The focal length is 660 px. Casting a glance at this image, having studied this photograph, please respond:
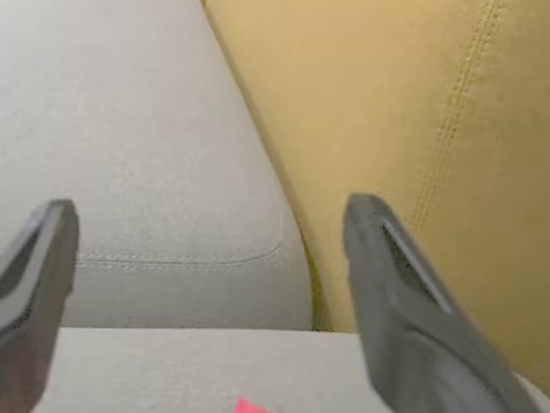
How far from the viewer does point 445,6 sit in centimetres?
48.0

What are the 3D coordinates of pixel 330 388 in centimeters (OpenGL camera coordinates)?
(3.1, -10.6, -40.3)

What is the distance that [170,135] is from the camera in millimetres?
670

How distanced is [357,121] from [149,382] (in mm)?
312

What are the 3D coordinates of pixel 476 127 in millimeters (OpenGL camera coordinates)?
(141, 57, -484)

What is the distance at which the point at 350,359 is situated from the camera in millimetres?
435

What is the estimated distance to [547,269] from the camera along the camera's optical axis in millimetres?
554

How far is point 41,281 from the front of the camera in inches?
3.53

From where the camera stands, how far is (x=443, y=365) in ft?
0.263

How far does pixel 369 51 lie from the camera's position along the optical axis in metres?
0.573

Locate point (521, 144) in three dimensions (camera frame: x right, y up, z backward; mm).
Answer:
(173, 45, -488)

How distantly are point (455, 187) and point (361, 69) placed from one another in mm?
143

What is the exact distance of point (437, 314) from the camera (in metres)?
0.086

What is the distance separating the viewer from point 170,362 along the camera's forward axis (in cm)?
39.4
